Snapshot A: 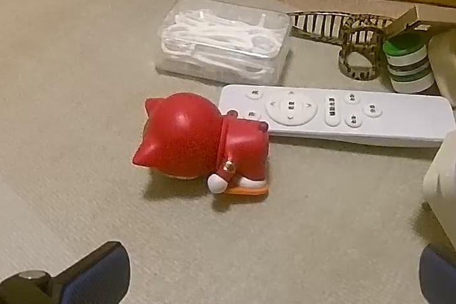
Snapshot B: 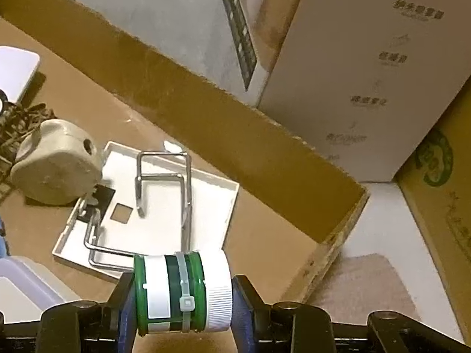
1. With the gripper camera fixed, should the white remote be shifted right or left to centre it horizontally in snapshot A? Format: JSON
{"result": "left"}
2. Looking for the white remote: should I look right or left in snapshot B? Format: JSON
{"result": "left"}
